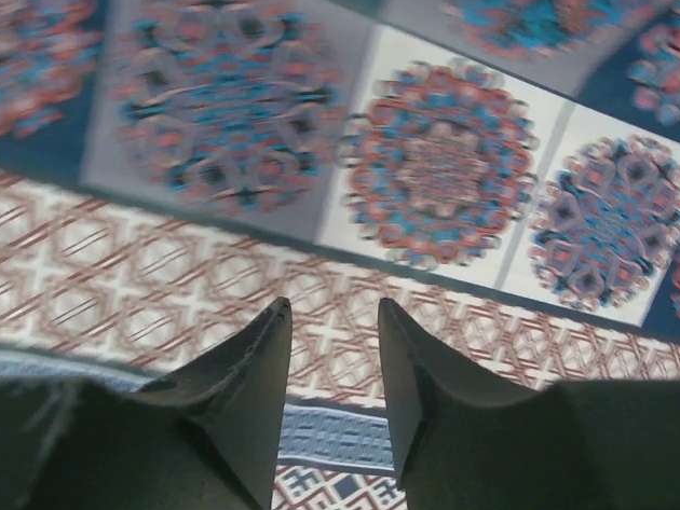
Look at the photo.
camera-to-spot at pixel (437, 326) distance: 252 millimeters.
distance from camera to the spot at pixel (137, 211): 206 millimeters.
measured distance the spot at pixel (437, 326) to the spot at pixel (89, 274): 193 millimeters.
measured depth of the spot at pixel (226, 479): 67 millimeters.
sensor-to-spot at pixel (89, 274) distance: 209 millimeters.
